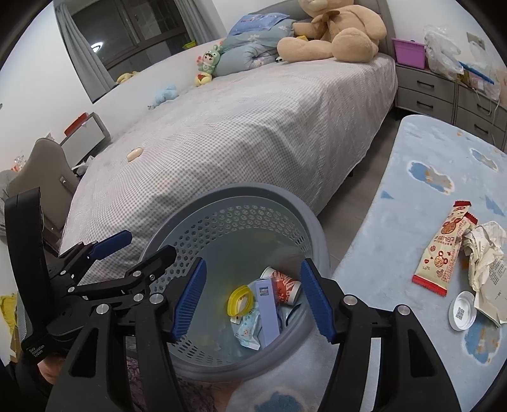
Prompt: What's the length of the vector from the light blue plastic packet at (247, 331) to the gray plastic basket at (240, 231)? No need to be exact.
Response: 22 cm

